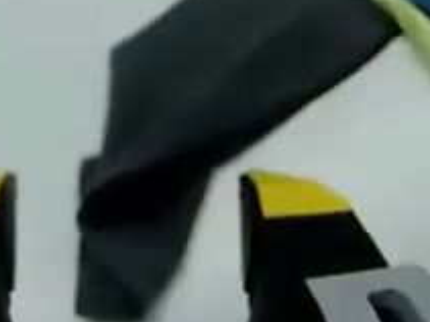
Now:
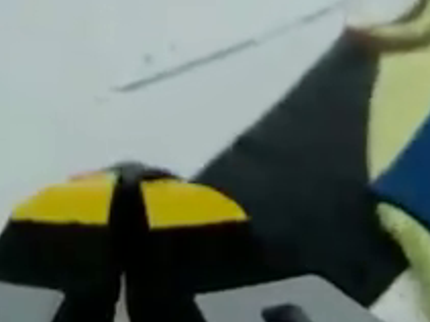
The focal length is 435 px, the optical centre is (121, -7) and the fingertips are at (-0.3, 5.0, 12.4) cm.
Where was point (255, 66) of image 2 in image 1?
out of view
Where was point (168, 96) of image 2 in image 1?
out of view
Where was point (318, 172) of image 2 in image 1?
out of view
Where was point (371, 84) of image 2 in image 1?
out of view
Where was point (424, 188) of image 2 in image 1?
out of view
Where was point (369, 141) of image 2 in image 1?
out of view
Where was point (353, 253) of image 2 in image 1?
[357, 17]
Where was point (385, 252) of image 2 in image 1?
[379, 19]
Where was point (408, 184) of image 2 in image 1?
out of view
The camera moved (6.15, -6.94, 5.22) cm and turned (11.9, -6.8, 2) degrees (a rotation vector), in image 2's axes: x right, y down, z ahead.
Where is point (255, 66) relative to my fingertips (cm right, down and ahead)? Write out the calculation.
Match in image 1: out of view, so can't triangulate
Estimated depth ≈ 34.8 cm
Right of the camera ≈ 11.2 cm
Down from the camera ≈ 6.1 cm
Offset = (right, down, depth) − fingertips = (11.2, 6.1, 34.8) − (-0.3, 5.0, 12.4) = (11.5, 1.1, 22.4) cm
Would closing now pinch that exact spot? no
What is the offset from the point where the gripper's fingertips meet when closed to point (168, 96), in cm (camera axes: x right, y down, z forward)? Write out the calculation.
Match in image 1: out of view, so can't triangulate
Estimated depth ≈ 34.5 cm
Right of the camera ≈ 3.8 cm
Down from the camera ≈ 8.4 cm
Offset = (right, down, depth) − fingertips = (3.8, 8.4, 34.5) − (-0.3, 5.0, 12.4) = (4.1, 3.4, 22.1) cm
Would closing now pinch that exact spot? no
